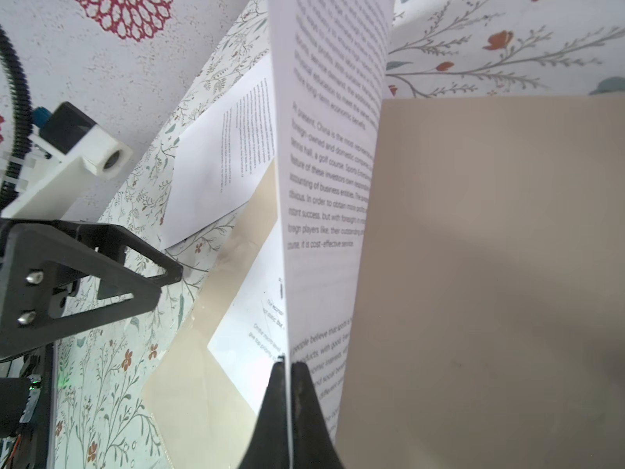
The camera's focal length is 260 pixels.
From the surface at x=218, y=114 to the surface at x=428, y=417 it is 40 centimetres.
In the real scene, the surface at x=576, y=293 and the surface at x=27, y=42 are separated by 71 centimetres, point to point.
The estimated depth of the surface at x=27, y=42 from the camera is 38 centimetres.
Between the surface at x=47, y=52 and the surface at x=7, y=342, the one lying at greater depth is the surface at x=47, y=52.
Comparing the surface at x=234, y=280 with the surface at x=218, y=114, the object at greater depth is the surface at x=218, y=114.
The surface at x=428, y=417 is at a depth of 13 centimetres.
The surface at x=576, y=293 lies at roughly 12 centimetres from the camera.
